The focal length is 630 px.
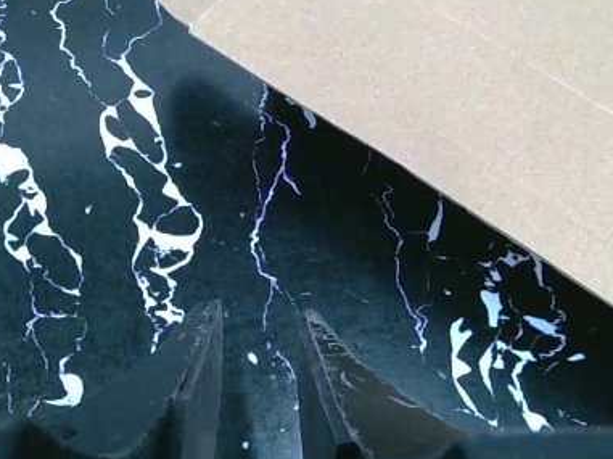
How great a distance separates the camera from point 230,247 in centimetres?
23.9

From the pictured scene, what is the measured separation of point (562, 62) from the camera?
21.4 cm

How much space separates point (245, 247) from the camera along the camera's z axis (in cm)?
24.0

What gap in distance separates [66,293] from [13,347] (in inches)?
1.01

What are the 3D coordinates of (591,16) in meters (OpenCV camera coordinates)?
(0.099, -0.074, 0.226)

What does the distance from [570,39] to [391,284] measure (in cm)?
10.5

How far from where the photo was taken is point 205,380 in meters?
0.112

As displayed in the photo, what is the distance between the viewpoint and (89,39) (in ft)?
0.885

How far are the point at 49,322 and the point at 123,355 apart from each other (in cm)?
2.9

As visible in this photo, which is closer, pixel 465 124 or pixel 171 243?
pixel 465 124

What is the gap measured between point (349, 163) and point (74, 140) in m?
0.112

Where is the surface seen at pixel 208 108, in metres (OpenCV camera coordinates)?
(-0.041, -0.051, 0.263)

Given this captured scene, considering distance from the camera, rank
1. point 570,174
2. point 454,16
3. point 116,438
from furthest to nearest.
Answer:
point 454,16, point 570,174, point 116,438

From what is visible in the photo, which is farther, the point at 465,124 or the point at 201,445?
the point at 465,124

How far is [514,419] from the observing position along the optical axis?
22.6cm

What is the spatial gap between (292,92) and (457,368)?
11.6 centimetres

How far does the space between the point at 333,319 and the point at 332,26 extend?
0.337 ft

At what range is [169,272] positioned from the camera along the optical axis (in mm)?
232

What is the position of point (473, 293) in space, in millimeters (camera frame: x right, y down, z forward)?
(64, 25, 243)

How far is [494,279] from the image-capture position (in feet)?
0.810

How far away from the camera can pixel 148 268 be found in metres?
0.232

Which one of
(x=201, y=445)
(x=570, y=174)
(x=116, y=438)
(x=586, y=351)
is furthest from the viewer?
(x=586, y=351)

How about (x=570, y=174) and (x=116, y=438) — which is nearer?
(x=116, y=438)
